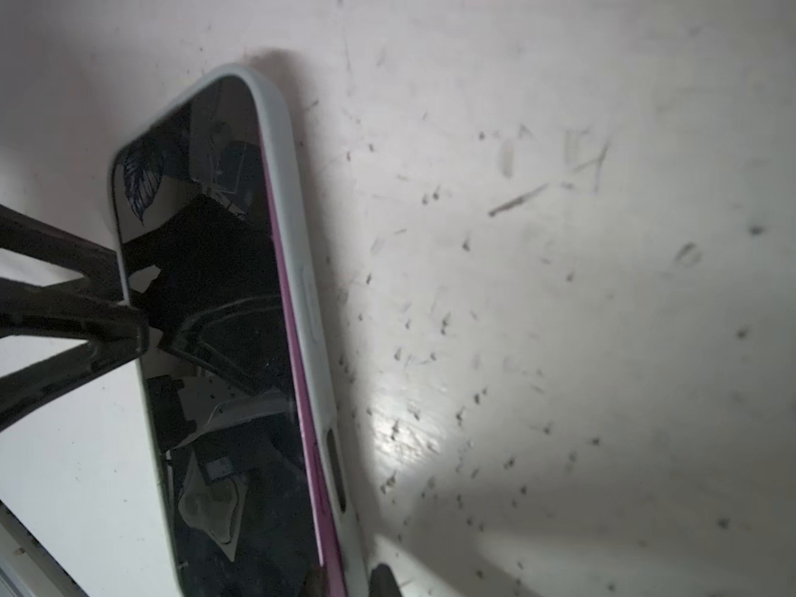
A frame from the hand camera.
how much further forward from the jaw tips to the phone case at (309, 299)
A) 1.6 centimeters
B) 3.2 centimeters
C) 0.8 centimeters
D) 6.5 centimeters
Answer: B
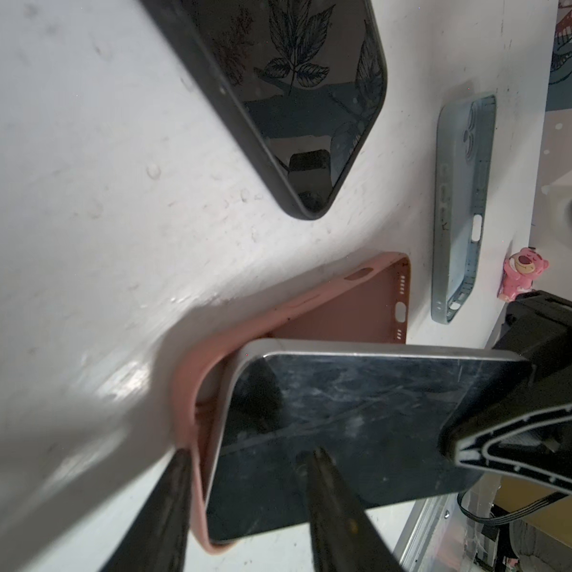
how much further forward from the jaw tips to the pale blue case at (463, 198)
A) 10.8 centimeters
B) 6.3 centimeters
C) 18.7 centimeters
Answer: C
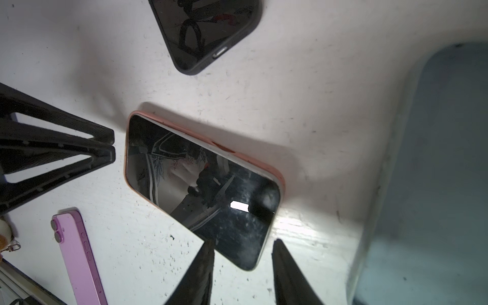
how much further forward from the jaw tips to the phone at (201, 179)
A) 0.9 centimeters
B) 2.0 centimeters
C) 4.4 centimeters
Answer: C
